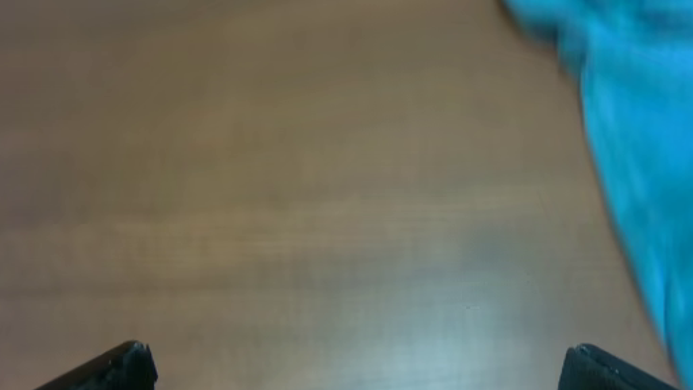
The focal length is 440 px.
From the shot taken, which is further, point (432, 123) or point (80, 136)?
point (80, 136)

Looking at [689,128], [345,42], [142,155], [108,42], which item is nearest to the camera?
[689,128]

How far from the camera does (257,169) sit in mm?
475

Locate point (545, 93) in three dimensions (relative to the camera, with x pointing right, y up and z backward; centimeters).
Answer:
(20.6, 10.5, -45.0)

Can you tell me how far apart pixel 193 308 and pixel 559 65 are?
443mm

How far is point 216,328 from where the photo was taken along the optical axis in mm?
378

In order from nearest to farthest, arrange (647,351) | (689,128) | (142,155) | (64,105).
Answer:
(647,351) → (689,128) → (142,155) → (64,105)

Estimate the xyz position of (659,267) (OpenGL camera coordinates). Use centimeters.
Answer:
(23.1, -5.4, -31.4)

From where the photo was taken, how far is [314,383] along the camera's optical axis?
13.16 inches

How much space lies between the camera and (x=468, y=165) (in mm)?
420

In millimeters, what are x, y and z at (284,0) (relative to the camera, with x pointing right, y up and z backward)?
(-91, 288, -656)

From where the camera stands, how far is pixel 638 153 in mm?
367

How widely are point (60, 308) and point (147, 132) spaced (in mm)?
226

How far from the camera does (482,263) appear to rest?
14.17 inches

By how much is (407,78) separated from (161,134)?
305mm

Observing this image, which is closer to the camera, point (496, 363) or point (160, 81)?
point (496, 363)

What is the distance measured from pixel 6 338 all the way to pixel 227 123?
0.308m

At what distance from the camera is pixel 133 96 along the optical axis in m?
0.601

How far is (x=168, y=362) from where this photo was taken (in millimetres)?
370

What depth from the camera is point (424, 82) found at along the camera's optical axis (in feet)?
1.626

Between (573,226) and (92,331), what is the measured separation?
438 mm

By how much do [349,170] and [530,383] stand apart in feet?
0.818

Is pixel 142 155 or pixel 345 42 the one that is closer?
pixel 142 155
